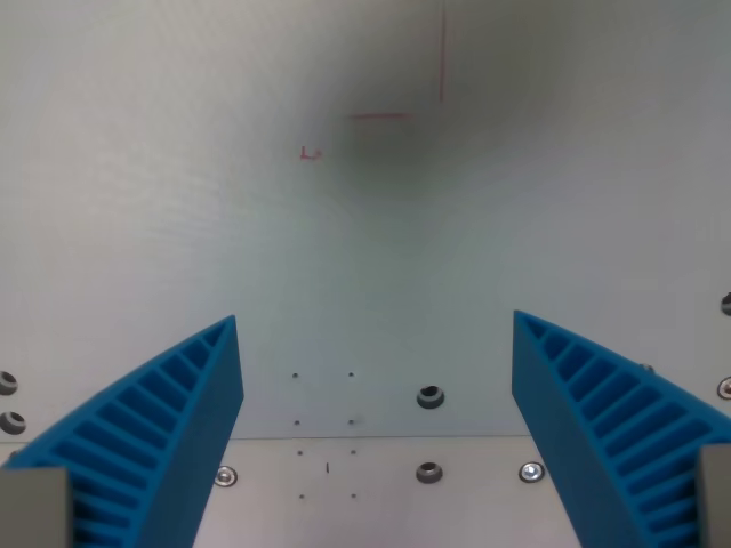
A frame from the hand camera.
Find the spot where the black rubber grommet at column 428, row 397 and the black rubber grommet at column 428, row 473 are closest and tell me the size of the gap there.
4.2 centimetres
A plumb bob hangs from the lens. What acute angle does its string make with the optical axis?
23 degrees
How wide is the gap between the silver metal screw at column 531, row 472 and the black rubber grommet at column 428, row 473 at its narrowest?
5.4 centimetres
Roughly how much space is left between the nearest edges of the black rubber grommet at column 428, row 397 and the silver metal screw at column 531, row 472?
7.6 centimetres
